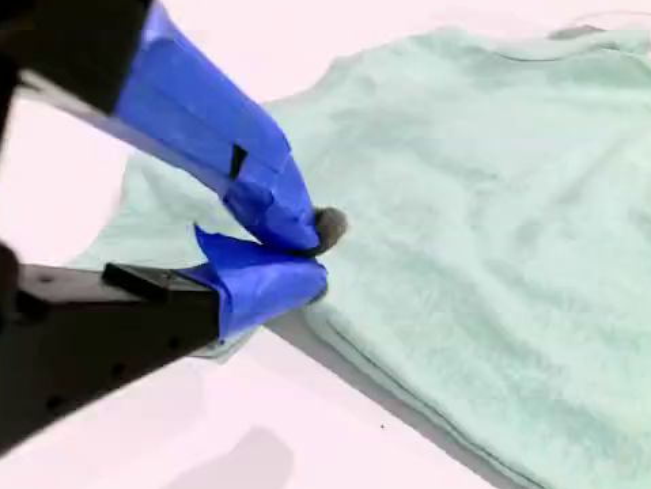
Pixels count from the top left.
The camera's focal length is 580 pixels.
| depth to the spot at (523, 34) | 13 inches. |
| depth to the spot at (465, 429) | 5 inches. |
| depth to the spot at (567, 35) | 13 inches. |
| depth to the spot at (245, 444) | 5 inches. |
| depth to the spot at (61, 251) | 8 inches. |
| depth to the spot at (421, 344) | 6 inches. |
